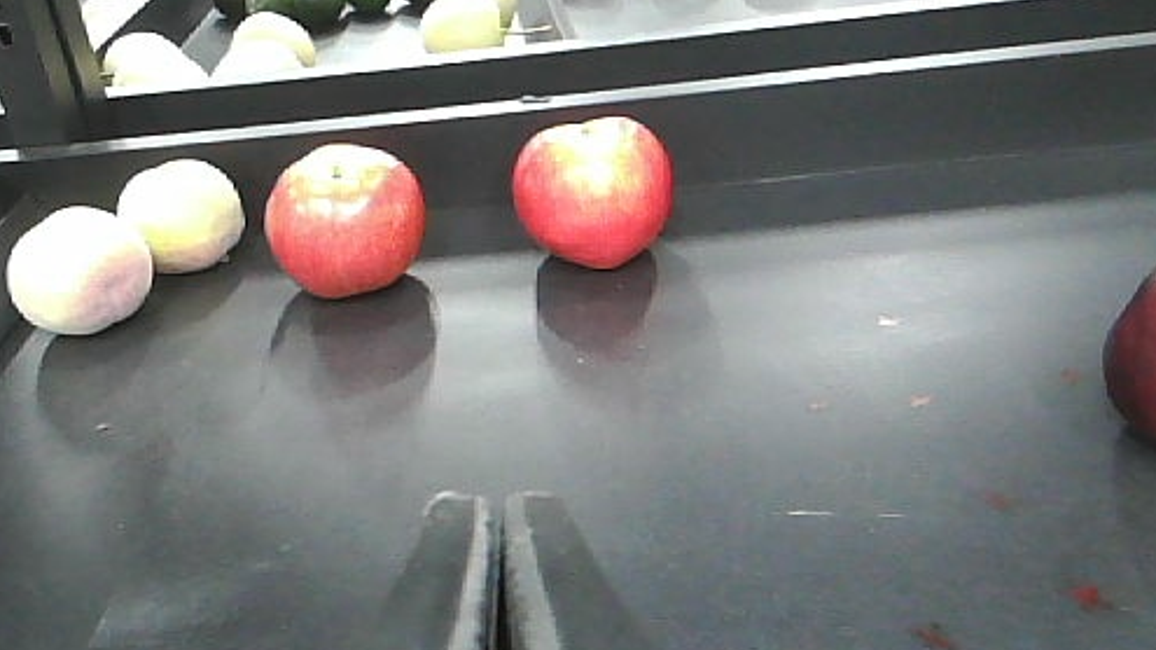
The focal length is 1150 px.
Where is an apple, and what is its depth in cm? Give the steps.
Position in the image: (346, 211)
Endpoints: (265, 220), (423, 220)
Apparent size = 423 − 265 = 158 px
True size ≈ 9.7 cm
Distance = focal length × true size / apparent size = 1150 × 9.7 / 158 = 70.6 cm
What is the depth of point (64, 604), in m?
0.505
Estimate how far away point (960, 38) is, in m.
0.884
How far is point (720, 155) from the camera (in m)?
0.813
